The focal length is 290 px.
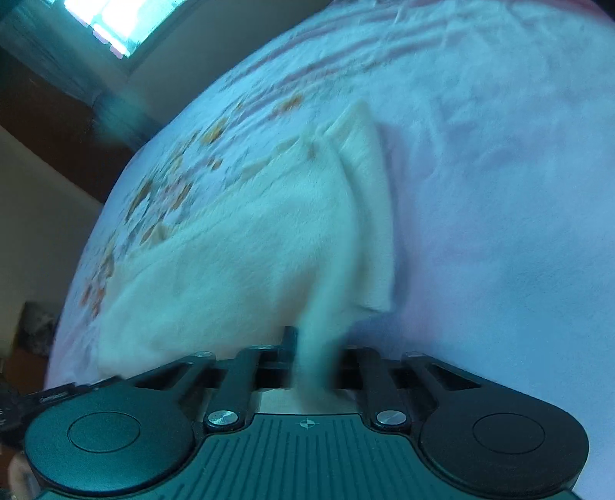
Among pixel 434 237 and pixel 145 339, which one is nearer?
pixel 434 237

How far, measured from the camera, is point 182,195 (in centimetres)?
38.4

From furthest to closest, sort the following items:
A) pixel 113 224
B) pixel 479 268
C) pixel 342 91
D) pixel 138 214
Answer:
pixel 113 224 → pixel 138 214 → pixel 342 91 → pixel 479 268

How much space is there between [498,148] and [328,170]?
11.3cm

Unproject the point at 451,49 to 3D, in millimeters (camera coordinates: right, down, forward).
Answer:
(146, -221, 204)

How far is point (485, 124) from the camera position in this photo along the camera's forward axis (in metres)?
0.15

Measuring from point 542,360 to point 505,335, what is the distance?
0.02 m

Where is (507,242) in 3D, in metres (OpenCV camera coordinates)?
(0.098, -0.011, 0.116)

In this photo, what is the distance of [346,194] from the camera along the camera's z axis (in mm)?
162

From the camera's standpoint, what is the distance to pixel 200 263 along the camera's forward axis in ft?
0.77

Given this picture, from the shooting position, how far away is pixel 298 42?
1.633 feet

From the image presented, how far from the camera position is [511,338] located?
9.8 centimetres

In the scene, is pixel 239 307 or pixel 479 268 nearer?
pixel 479 268

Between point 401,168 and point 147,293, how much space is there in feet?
0.88

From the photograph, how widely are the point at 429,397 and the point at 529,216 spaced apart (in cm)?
11.3

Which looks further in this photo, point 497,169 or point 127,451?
point 497,169

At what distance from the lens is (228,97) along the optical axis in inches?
21.77

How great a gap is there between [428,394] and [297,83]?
16.18 inches

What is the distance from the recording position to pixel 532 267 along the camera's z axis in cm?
10.4

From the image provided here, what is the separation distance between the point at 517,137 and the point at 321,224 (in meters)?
0.14

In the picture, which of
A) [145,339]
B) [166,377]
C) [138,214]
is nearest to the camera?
[166,377]

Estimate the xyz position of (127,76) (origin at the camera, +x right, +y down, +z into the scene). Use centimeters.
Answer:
(-120.4, -125.8, 131.7)

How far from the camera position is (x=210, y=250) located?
232 mm
